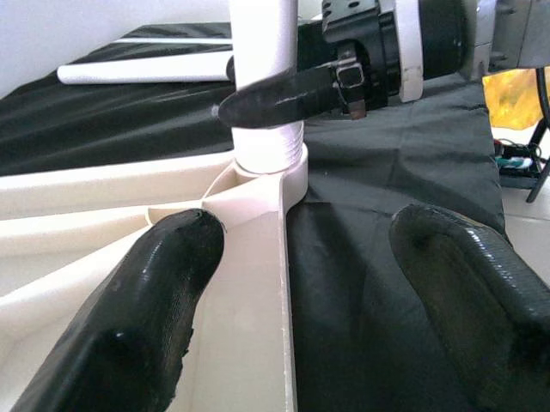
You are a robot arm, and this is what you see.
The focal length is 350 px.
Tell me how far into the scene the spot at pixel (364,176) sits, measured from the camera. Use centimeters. 30.6 centimeters
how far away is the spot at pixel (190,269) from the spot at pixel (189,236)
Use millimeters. 8 millimeters
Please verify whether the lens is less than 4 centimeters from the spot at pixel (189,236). No
